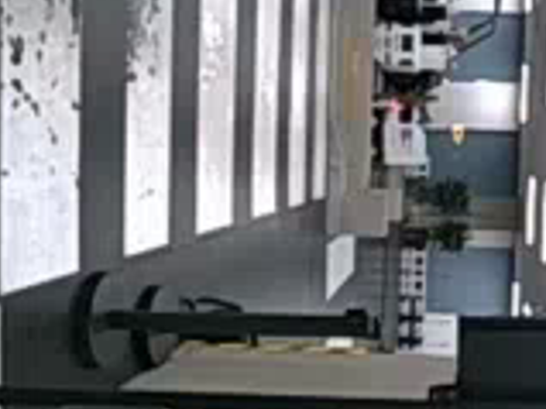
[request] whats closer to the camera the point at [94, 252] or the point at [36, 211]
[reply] the point at [36, 211]
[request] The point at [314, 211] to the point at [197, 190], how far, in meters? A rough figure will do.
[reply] 3.0 m
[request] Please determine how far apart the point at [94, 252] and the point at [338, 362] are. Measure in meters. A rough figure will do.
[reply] 1.1 m
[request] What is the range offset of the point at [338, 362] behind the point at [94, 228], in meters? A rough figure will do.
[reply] 0.5 m
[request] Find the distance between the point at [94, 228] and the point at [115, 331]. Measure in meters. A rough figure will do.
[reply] 0.4 m
